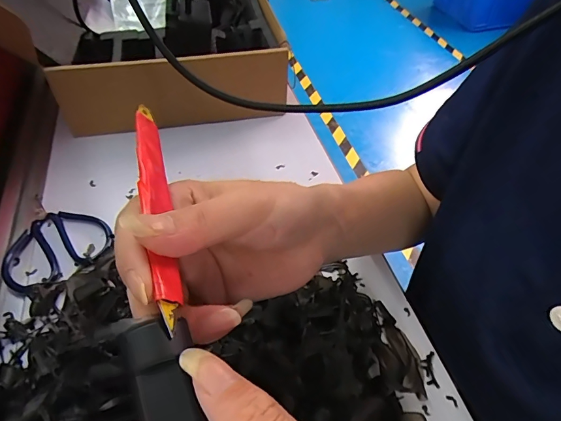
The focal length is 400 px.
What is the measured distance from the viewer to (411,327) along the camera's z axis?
0.312 metres

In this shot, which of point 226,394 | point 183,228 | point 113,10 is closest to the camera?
point 226,394

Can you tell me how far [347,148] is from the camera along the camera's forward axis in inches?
66.32

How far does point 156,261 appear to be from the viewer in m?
0.143

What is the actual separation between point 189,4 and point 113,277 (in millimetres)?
300

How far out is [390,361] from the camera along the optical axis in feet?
0.875

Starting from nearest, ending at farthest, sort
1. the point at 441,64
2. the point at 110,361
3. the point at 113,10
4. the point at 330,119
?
the point at 110,361 → the point at 113,10 → the point at 330,119 → the point at 441,64

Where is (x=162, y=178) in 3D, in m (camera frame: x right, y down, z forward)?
(-0.053, -0.015, 0.179)

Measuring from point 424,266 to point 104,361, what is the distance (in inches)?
9.82

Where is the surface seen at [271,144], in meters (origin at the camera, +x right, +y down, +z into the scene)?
(-0.010, -0.074, 0.444)

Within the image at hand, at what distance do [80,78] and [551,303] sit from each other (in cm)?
44.3

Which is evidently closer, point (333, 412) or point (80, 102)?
point (333, 412)

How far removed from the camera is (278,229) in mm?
178

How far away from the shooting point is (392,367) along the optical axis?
26.5 cm

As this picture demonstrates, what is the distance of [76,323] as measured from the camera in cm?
27.1

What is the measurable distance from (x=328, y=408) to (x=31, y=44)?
421 millimetres

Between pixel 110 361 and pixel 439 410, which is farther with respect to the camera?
pixel 439 410

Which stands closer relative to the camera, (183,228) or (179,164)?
(183,228)

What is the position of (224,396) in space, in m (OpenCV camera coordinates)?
(-0.017, 0.055, 0.118)

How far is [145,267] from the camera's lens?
137 millimetres

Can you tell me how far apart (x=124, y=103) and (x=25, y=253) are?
190 mm

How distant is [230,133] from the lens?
1.499 feet

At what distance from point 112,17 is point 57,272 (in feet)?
1.314
